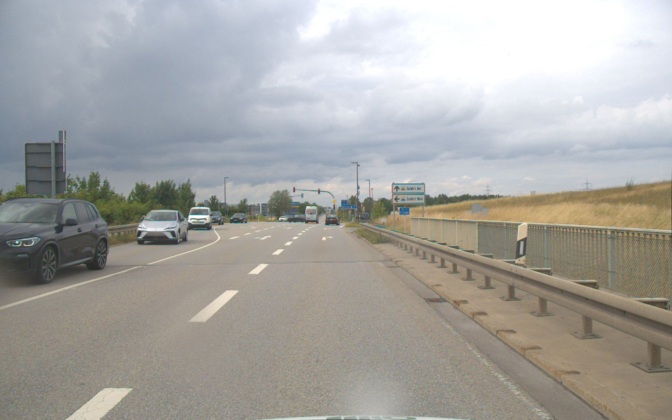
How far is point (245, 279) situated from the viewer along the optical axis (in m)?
13.1

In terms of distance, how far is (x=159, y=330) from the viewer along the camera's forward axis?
732 centimetres

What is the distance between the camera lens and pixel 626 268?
24.3 ft

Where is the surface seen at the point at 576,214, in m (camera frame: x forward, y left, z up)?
(38.34, -15.97, -0.50)

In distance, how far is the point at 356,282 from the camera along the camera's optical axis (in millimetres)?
12553

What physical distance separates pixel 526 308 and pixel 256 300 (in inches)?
176

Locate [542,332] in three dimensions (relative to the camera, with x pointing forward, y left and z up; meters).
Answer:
(6.78, -2.41, -1.44)

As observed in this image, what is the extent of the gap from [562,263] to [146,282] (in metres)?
8.39

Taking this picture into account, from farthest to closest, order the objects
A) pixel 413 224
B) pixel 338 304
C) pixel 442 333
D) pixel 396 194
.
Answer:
pixel 396 194 → pixel 413 224 → pixel 338 304 → pixel 442 333

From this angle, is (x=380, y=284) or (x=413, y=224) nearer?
(x=380, y=284)

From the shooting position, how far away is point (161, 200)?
78.7m

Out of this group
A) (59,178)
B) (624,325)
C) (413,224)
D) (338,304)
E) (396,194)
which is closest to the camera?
(624,325)

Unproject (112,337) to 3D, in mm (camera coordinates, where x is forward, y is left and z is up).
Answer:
(6845, 2772, -1509)

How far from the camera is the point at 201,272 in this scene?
14.4 m

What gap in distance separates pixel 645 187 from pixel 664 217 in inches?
1337

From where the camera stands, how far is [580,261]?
28.8 feet

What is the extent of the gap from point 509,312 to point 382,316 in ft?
5.92

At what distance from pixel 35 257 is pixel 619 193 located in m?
65.4

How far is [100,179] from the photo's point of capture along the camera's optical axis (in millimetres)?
50355

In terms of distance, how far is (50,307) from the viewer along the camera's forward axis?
8.99 meters

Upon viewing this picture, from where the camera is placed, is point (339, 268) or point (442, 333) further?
point (339, 268)

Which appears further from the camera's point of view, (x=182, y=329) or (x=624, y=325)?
(x=182, y=329)

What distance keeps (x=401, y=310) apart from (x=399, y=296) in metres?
1.41
